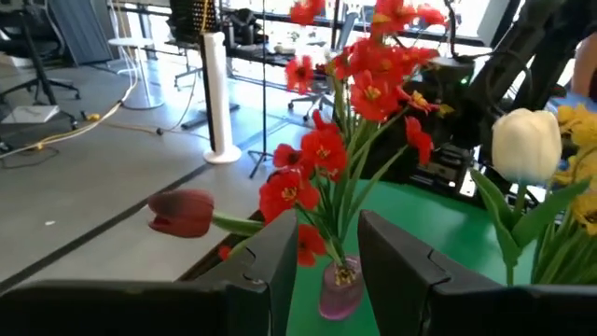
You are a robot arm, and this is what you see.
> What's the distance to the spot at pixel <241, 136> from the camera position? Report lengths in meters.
Its depth is about 2.663 m.
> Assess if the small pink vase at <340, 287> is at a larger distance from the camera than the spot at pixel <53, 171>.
no
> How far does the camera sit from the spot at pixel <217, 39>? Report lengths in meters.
Looks like 1.923 m.
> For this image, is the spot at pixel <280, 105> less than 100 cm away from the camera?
no
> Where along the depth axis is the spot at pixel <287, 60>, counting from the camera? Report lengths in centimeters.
Looks like 204.4 cm.
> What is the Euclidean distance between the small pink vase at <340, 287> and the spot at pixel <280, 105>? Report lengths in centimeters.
About 306.7 cm, straight-line.
